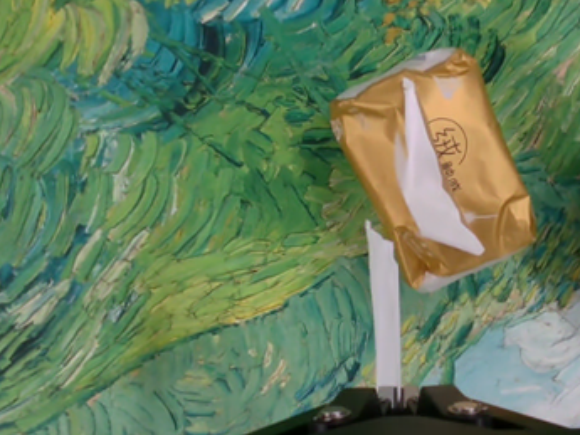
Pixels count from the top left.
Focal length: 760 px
> Hit the tan-yellow tissue pack from its left side, as seen in the image: would it move toward the picture's middle?
no
> Suppose the planner mirrors the frame horizontally. Which side, left or right, holds the tan-yellow tissue pack?
left
